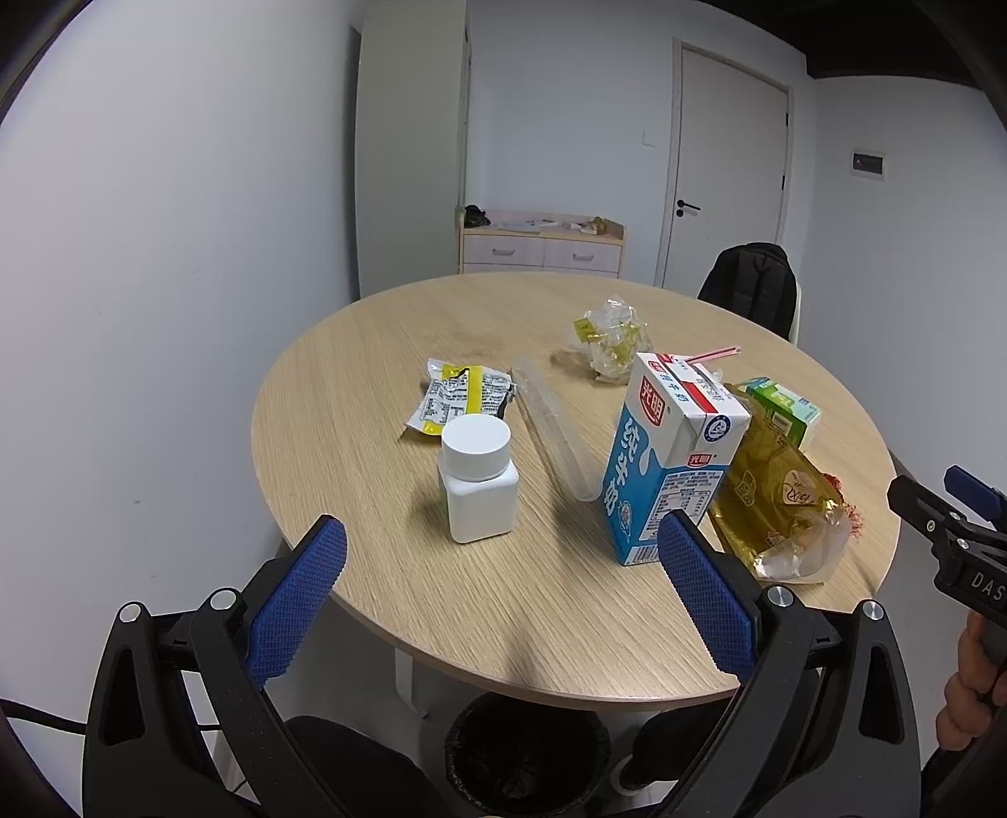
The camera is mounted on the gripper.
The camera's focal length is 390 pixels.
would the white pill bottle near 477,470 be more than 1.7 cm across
yes
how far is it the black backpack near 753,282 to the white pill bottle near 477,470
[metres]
~1.162 m
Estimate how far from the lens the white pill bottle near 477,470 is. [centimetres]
~19.5 cm
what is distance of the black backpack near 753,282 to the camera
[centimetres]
~94.3 cm
